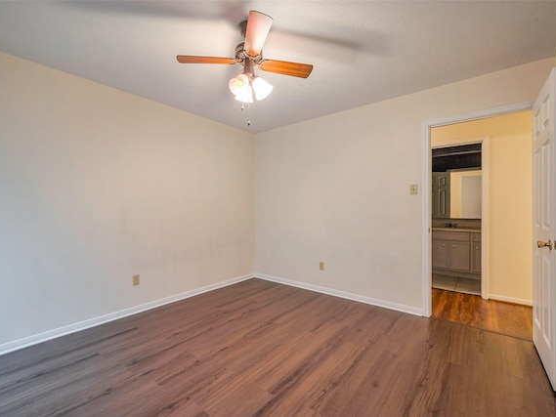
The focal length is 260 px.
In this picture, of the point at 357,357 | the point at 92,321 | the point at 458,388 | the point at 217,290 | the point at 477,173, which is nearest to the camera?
the point at 458,388

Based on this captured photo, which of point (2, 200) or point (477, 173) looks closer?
point (2, 200)

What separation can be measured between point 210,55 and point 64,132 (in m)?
1.56

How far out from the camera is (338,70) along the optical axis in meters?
2.34

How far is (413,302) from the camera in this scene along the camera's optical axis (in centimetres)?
286

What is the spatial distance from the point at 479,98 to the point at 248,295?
130 inches

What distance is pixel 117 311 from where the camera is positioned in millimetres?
2718

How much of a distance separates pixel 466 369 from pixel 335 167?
2384 mm

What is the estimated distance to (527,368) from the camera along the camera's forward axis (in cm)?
191

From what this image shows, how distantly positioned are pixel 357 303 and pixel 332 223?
1033 millimetres

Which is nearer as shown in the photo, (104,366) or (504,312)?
(104,366)

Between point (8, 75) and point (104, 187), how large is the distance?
111cm

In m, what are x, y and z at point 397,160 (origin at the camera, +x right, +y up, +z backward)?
(1.34, 0.54, -2.97)

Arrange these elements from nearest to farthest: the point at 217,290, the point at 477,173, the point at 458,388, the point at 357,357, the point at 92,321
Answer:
the point at 458,388 → the point at 357,357 → the point at 92,321 → the point at 217,290 → the point at 477,173

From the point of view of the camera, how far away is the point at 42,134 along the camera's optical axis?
224cm

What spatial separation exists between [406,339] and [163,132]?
132 inches

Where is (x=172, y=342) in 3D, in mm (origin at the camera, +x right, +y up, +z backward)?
(-930, -1174, -2257)

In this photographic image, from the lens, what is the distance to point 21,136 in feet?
7.02

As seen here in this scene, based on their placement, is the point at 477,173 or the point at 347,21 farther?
the point at 477,173

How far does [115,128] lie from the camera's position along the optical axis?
2.70 m

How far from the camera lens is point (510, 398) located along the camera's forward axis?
162 centimetres

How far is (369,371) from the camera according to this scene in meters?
1.88

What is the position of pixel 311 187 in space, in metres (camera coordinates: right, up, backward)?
(0.46, 0.29, -3.70)
